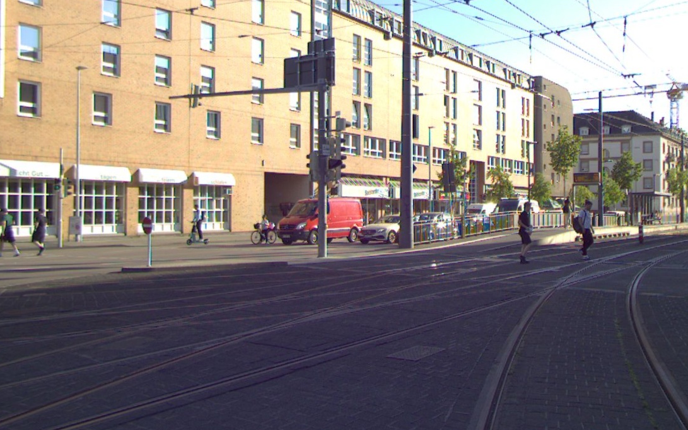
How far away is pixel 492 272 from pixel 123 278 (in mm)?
8444

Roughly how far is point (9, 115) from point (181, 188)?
1061cm

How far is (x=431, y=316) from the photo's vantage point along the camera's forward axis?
354 inches

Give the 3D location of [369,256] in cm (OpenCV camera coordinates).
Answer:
(81, 123, 1939)

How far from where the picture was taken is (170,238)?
3528 cm

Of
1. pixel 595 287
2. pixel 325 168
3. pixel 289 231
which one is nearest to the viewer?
pixel 595 287

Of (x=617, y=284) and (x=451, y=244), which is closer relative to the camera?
(x=617, y=284)

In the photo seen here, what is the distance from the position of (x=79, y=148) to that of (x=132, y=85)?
489 centimetres

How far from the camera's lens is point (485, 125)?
7341cm

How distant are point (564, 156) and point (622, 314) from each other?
28187mm

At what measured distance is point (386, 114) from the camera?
5728 cm

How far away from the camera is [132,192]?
37.3 meters

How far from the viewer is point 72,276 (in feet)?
46.8

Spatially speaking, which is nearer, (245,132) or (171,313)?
(171,313)

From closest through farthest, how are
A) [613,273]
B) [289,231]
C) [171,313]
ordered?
[171,313], [613,273], [289,231]

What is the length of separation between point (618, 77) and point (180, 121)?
28.1 meters

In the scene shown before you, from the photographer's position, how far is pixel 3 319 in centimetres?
899

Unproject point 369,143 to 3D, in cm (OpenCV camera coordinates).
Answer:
(251, -644, 5798)

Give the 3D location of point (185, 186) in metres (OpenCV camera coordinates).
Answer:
(-9.93, -1.75, 40.13)

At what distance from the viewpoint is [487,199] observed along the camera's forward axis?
210 feet

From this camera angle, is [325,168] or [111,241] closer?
[325,168]

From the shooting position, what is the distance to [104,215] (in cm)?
3818

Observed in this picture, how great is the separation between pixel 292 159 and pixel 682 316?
40.1 metres
